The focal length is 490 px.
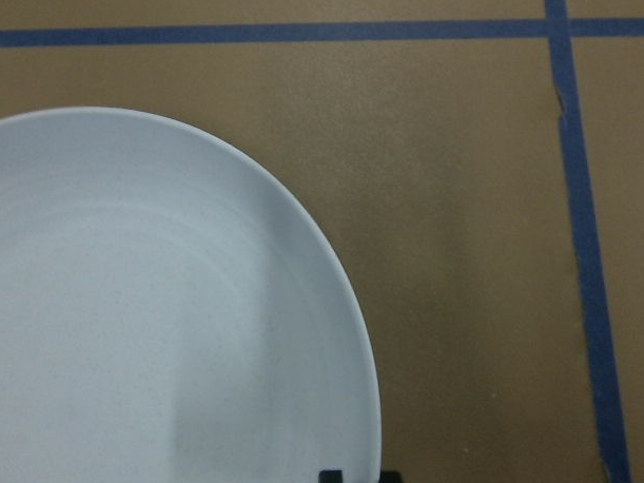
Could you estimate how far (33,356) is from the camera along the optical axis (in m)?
0.19

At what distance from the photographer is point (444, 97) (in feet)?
0.71

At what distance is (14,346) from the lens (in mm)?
191

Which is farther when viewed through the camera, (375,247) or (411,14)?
(411,14)

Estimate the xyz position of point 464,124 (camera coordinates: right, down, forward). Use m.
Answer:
(0.062, -0.051, 0.211)

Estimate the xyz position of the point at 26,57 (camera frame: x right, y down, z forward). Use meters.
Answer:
(-0.144, -0.090, 0.235)

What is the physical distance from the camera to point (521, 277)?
191 millimetres

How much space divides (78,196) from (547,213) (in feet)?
0.64

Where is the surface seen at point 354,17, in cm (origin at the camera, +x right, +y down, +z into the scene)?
(1.6, -10.7, 23.1)

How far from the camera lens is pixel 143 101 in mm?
224

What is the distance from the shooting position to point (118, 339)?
18.9 centimetres

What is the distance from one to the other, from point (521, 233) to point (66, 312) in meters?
0.18

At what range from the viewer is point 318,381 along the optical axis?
17.2cm

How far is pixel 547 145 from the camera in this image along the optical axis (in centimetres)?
20.7

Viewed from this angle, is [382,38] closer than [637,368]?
No

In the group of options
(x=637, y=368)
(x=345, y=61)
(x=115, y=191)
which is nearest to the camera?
(x=637, y=368)

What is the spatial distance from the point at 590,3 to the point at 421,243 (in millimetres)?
143

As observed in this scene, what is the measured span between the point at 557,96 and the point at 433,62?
0.06 metres

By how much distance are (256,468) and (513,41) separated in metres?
0.21

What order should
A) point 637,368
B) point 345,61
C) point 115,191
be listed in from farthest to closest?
point 345,61 → point 115,191 → point 637,368

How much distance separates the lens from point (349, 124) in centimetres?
21.4

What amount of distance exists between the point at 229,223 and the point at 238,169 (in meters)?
0.02

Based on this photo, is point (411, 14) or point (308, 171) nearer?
point (308, 171)
